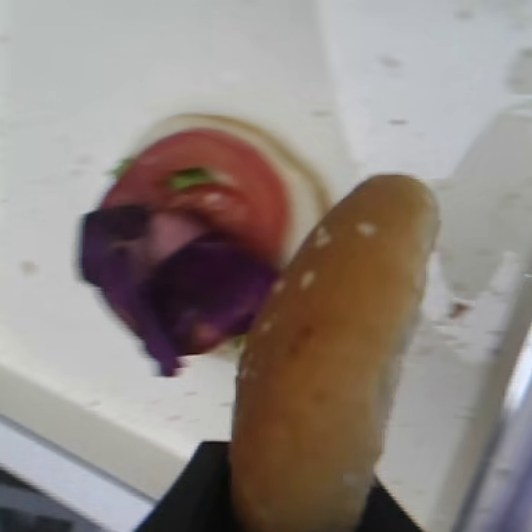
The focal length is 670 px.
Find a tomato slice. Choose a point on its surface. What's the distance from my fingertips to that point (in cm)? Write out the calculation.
Where the fingertips would meet: pixel (279, 496), depth ≈ 11.9 cm
Tomato slice: pixel (247, 206), depth ≈ 23.0 cm
Forward = object depth - fingertip depth = 23.0 - 11.9 = 11.1 cm
Right of the fingertips ≈ -1.1 cm
Down from the fingertips ≈ -6.9 cm
Total distance = sqrt(forward^2 + right^2 + down^2) = sqrt(11.1^2 + (-1.1)^2 + (-6.9)^2) = 13.1 cm
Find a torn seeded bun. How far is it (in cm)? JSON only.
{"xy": [334, 327], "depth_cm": 8.4}
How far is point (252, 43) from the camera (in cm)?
23.6
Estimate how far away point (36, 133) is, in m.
0.286
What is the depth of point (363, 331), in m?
0.084
